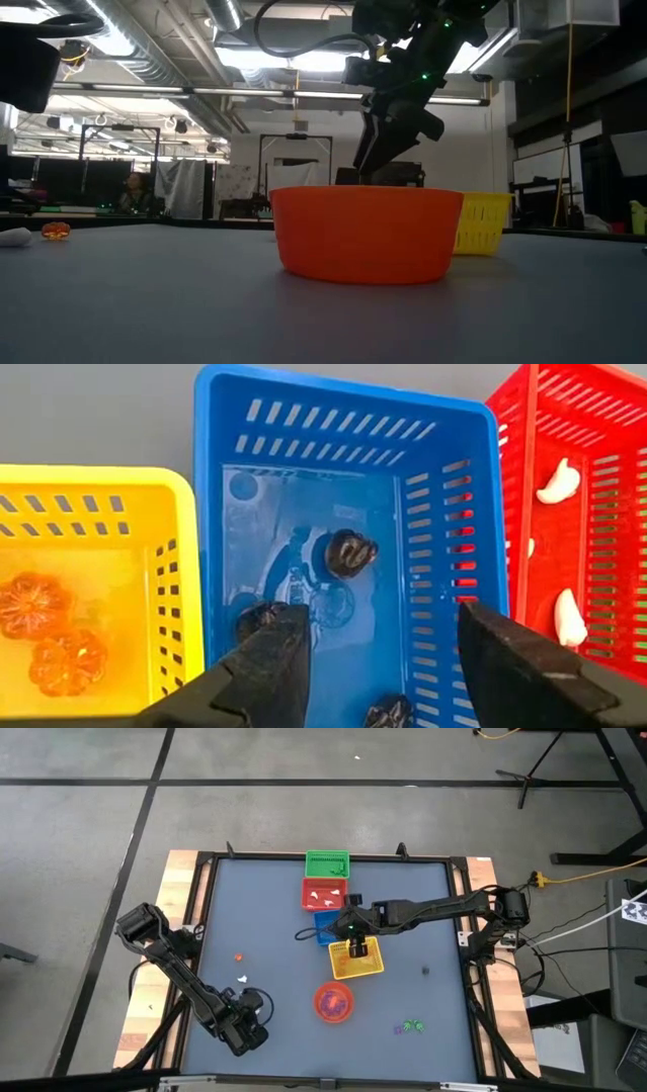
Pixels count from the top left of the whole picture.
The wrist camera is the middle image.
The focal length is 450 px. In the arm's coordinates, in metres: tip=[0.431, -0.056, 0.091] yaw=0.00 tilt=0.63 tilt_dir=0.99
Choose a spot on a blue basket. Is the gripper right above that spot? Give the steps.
Blue basket: at (355, 569)
Where the gripper would land: (285, 629)
Error right in the picture ~ 0.030 m
Error up in the picture ~ 0.026 m
Picture right, in the arm's axes = (cos(yaw), sin(yaw)) = (cos(0.00), sin(0.00)) = (1.000, 0.000)
Picture up, in the arm's axes = (-sin(yaw), cos(yaw)) = (0.000, 1.000)
Move = error right * picture right + error up * picture up = 0.030 * (1.000, 0.000) + 0.026 * (0.000, 1.000) = (0.030, 0.026) m
New position = tip + move = (0.431, -0.056) + (0.030, 0.026) = (0.461, -0.030) m
Distance to move = sqrt(0.030**2 + 0.026**2) = 0.040 m
Lined up (within 0.02 m)? 0.040 >= 0.02, so no
